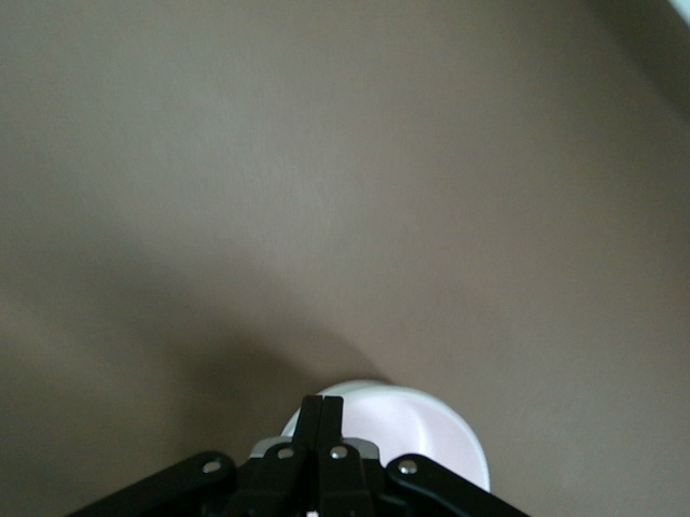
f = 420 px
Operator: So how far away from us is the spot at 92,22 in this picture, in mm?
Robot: 206mm
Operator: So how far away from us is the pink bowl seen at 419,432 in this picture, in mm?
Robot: 241mm
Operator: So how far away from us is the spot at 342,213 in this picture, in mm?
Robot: 240mm
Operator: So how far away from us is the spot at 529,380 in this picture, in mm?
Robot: 274mm
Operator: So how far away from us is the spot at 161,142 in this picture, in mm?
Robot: 217mm
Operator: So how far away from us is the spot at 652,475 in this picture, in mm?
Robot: 302mm
